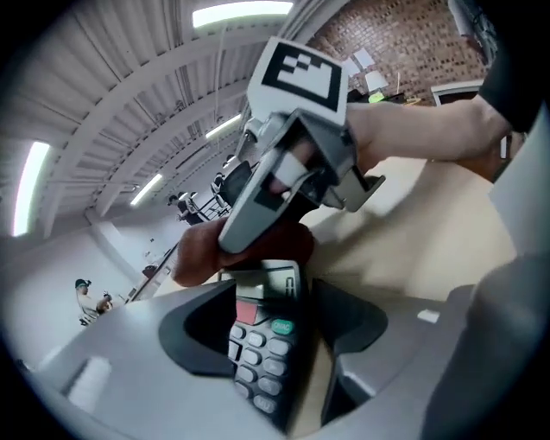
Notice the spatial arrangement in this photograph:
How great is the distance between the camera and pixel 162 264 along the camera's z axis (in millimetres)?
1308

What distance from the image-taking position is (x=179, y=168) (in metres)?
4.11

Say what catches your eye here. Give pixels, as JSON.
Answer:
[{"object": "dark calculator", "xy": [259, 354]}]

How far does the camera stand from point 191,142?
3.50m

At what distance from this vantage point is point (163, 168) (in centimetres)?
343.0

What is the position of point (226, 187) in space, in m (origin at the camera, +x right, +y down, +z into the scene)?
(-0.538, -0.366, 1.372)

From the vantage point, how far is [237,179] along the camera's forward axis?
124.4 centimetres

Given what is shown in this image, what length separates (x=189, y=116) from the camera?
2.14 m

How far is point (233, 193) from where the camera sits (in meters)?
1.34

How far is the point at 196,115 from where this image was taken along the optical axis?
2.20 metres

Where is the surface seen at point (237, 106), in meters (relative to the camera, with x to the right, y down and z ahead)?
(-1.165, -3.571, 3.224)
